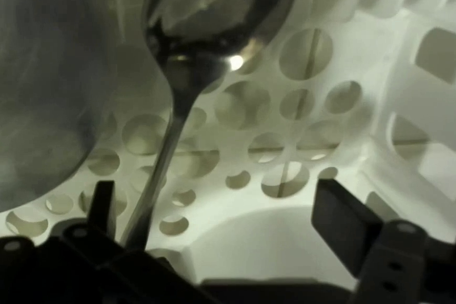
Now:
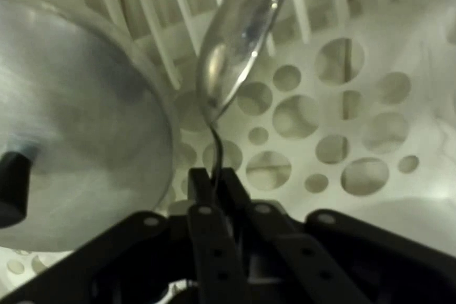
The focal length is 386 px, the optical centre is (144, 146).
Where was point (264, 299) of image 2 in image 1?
on the gripper
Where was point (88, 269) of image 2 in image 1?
on the gripper
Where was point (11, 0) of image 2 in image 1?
out of view
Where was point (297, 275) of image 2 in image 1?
on the gripper
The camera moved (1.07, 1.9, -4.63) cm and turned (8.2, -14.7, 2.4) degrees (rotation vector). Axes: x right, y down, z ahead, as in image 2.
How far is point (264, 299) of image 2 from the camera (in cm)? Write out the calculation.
In image 1: it moves with the camera, so can't triangulate
Depth ≈ 9.0 cm
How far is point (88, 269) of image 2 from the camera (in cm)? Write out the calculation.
In image 1: it moves with the camera, so can't triangulate
Depth ≈ 9.8 cm
